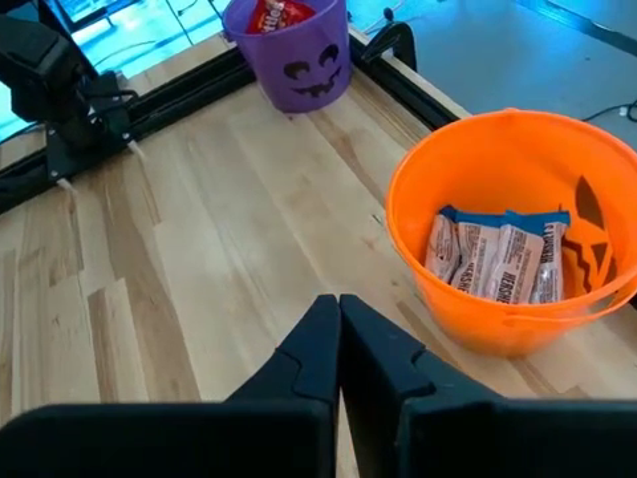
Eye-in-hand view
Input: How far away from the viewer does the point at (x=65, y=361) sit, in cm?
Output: 40.5 centimeters from the camera.
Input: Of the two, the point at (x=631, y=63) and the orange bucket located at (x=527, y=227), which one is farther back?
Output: The point at (x=631, y=63), I'd say.
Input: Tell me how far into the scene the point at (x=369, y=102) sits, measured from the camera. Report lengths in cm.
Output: Its depth is about 51.6 centimeters.
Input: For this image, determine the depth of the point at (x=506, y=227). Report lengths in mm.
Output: The depth is 311 millimeters.
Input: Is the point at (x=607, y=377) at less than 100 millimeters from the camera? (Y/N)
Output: N
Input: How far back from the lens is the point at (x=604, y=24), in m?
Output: I'd say 1.804 meters.
